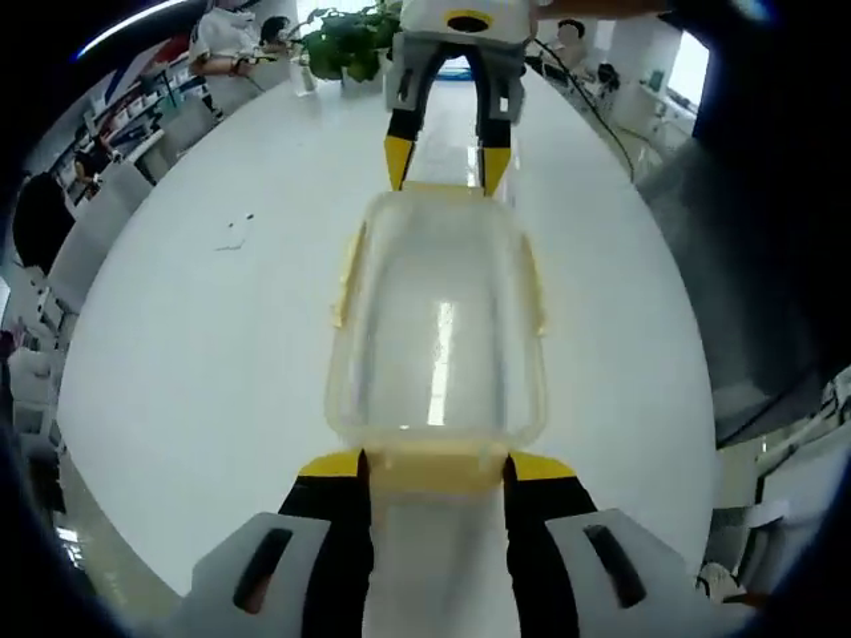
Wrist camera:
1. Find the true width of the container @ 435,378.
I'd say 16.4 centimeters.
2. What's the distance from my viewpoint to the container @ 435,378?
It's roughly 19.7 centimeters from the lens.
